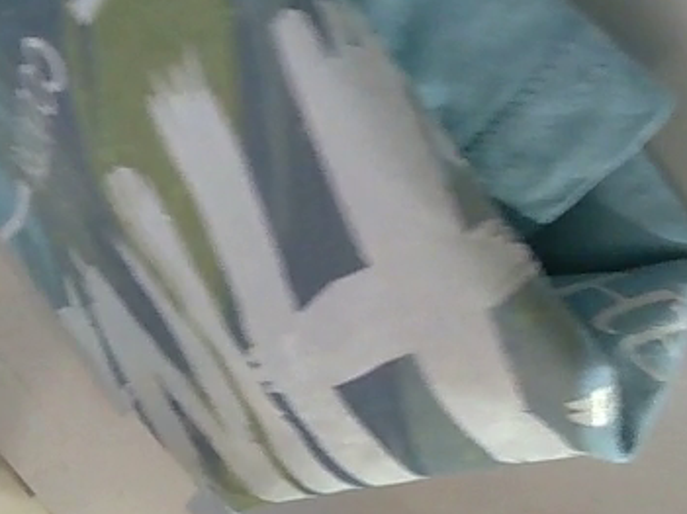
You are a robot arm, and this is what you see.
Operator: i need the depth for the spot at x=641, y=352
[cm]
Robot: around 14.0 cm
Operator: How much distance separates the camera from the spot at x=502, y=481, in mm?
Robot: around 236 mm
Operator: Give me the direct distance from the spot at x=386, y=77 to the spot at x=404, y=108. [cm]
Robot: around 0.6 cm
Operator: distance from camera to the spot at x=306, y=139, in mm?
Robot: around 134 mm
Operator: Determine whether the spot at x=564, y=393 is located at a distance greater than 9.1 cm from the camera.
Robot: yep
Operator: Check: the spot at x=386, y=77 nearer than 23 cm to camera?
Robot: yep
